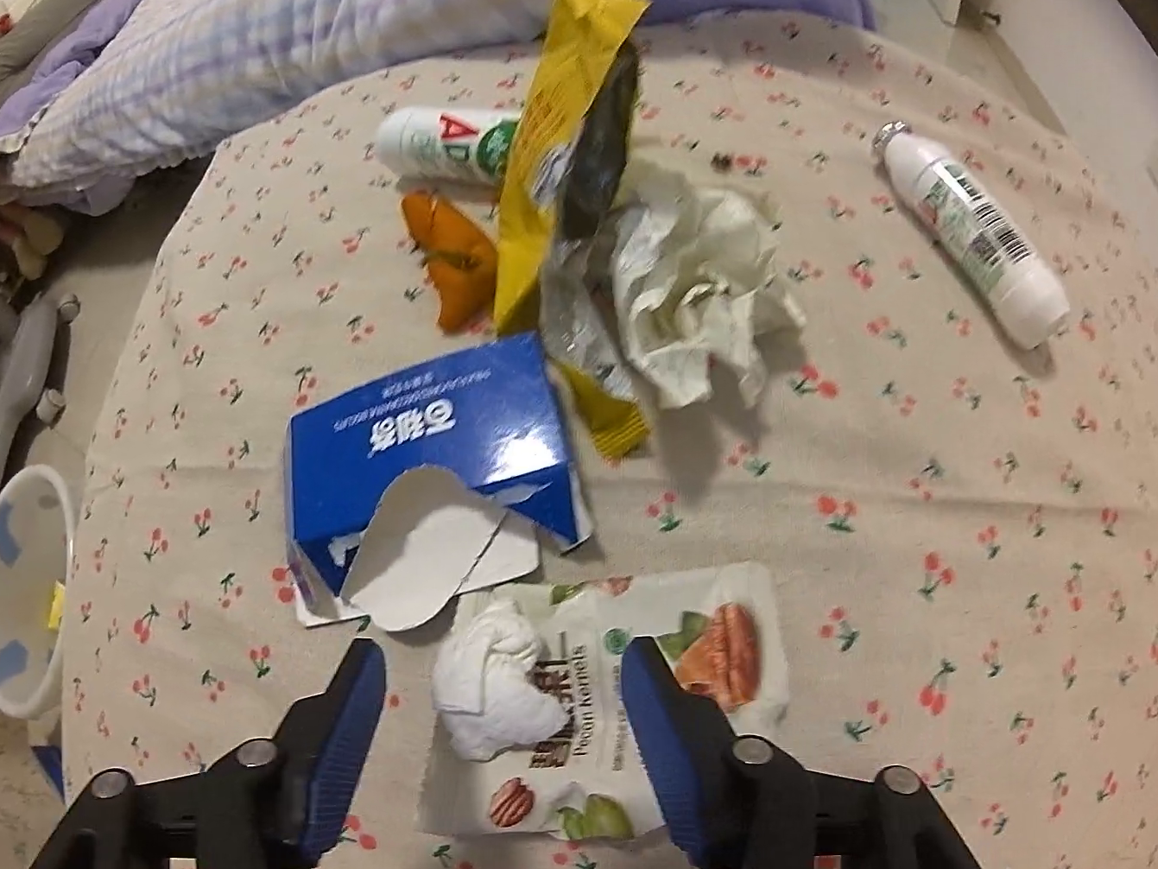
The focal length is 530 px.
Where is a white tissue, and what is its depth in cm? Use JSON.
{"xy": [490, 707], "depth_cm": 12.7}
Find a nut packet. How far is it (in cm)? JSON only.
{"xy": [576, 785], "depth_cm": 12.0}
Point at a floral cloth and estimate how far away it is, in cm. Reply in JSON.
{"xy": [873, 509], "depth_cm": 13.9}
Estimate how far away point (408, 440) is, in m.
0.16
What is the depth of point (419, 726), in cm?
15.6
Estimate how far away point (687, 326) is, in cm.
12.9
